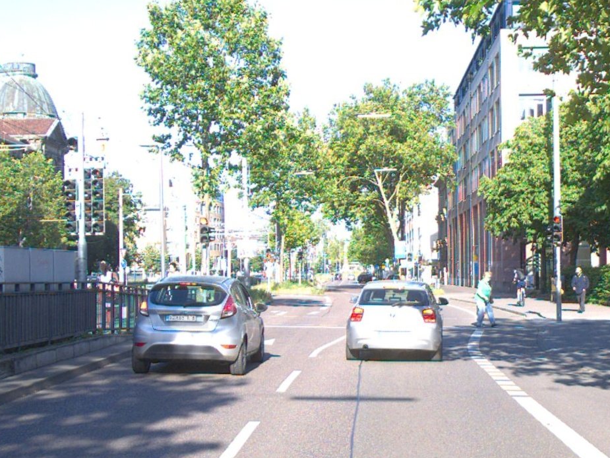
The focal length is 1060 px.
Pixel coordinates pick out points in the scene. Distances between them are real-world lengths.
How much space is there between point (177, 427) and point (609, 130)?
31949 mm

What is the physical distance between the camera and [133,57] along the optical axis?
132 feet

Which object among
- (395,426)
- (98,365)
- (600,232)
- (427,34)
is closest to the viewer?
(395,426)

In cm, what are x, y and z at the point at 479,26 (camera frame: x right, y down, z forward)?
(196, -217, 1197)

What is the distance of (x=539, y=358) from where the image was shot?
1975cm

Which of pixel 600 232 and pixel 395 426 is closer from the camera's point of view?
pixel 395 426

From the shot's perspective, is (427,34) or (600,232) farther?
(600,232)

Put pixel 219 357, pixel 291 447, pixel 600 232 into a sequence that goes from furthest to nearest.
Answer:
pixel 600 232, pixel 219 357, pixel 291 447

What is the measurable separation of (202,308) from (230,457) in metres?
6.77

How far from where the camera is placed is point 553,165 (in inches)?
2168

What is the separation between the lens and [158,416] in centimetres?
1163

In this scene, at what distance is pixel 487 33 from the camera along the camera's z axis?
38.8 ft

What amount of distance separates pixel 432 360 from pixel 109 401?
7.87 metres

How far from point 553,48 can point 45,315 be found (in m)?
8.46

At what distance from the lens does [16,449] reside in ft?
30.6

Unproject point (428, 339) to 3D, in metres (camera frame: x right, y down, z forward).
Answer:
(2.16, 1.84, 18.52)

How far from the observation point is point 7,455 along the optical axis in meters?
9.20

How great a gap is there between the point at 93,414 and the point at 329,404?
2.76 metres

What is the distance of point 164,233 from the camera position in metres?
27.6

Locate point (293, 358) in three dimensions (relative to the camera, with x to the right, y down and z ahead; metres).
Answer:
(-0.20, 2.25, 19.47)

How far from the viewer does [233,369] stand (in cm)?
1582

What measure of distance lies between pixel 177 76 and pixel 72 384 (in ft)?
77.5
